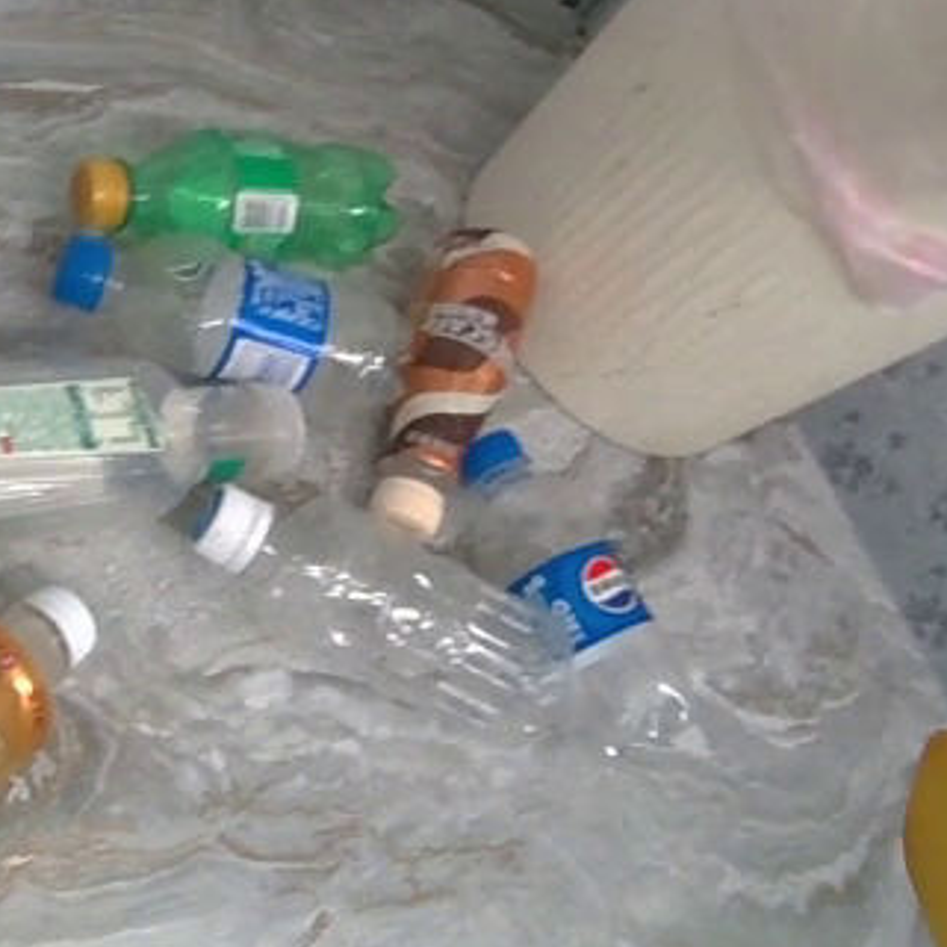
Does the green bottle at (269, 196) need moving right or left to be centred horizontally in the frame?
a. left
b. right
b
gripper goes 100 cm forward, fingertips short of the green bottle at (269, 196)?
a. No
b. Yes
a
